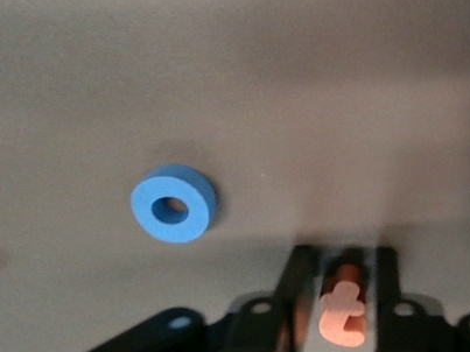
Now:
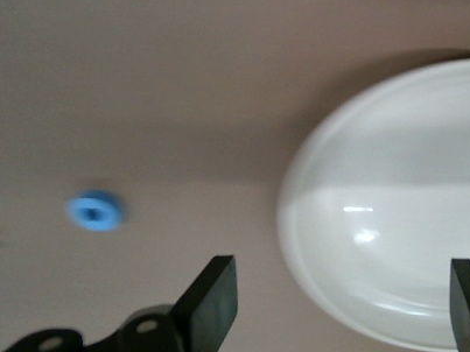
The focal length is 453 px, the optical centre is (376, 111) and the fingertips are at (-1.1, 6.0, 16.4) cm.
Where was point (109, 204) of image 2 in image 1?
[196, 192]
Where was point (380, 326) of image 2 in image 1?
out of view
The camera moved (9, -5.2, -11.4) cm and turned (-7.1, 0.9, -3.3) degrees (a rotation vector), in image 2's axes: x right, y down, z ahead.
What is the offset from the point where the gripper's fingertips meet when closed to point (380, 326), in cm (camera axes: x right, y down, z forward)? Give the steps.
In image 1: out of view, so can't triangulate
Depth ≈ 27.6 cm
Right of the camera ≈ 0.3 cm
Down from the camera ≈ 13.3 cm
Offset = (right, down, depth) − fingertips = (0.3, 13.3, 27.6) − (-1.1, 6.0, 16.4) = (1.4, 7.3, 11.2) cm
Is that point where the fingertips would close? no
